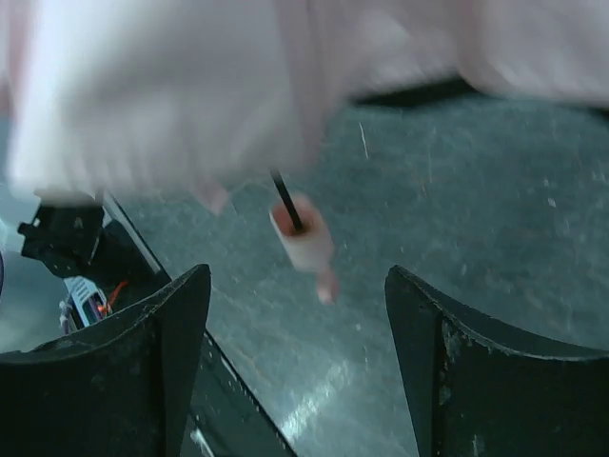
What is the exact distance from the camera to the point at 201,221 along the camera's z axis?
533 millimetres

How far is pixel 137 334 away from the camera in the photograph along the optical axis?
84 millimetres

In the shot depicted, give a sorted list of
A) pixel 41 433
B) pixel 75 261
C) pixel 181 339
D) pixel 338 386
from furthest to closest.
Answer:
pixel 75 261 > pixel 338 386 > pixel 181 339 > pixel 41 433

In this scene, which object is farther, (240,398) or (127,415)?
(240,398)

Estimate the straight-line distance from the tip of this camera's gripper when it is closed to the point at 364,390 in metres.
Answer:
0.247

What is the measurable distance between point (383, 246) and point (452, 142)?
0.526 feet

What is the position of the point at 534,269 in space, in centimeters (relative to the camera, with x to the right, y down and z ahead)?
(22.0, 3.8, 35.1)

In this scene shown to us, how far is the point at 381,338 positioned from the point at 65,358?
33.8cm

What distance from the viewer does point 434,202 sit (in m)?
0.423

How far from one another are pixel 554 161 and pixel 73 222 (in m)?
0.537

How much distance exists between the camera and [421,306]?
0.350 feet

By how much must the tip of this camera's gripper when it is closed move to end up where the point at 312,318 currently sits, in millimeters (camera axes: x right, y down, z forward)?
(13, 78, 253)

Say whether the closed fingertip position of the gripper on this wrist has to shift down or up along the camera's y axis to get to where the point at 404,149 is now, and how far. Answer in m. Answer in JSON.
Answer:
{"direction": "up", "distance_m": 0.119}

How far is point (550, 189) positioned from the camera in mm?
384

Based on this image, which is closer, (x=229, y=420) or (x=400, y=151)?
(x=229, y=420)

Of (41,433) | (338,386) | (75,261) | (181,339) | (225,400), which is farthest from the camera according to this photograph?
(75,261)

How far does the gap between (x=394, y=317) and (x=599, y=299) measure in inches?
11.52

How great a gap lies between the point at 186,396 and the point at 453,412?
0.262 feet

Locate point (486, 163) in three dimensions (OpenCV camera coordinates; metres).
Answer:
(0.210, -0.076, 0.424)

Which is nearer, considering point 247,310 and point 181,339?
point 181,339

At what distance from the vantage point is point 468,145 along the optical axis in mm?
445

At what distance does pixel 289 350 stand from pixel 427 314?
31.3cm

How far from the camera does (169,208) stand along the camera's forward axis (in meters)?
0.569

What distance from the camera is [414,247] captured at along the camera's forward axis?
40.4 cm

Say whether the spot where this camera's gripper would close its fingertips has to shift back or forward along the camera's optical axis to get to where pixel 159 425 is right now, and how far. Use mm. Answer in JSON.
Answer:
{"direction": "back", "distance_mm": 55}

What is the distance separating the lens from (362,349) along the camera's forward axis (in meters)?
0.368

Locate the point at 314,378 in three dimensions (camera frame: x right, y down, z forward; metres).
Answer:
(0.011, 0.148, 0.370)
